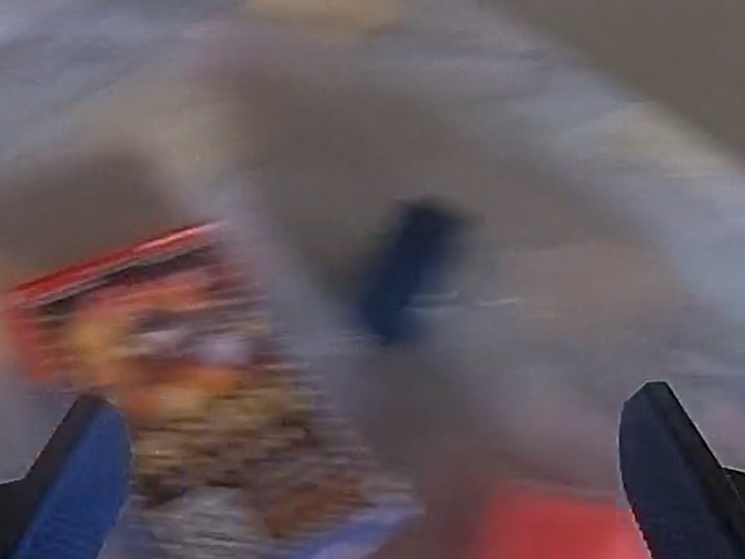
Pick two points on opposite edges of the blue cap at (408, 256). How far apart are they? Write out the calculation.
Actual size ≈ 4.2 cm
Endpoints: (367, 336), (437, 202)
Apparent size = sqrt((437 - 367)^2 + (336 - 202)^2) = 151 px
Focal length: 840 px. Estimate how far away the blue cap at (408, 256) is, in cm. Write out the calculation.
Distance = focal length * actual size / apparent size = 840 * 4.2 / 151 = 23.4 cm
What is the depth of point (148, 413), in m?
0.183
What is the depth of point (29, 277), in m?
0.216
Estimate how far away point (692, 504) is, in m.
0.089
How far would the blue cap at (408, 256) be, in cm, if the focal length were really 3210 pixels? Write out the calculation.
Distance = focal length * actual size / apparent size = 3210 * 4.2 / 151 = 89.3 cm
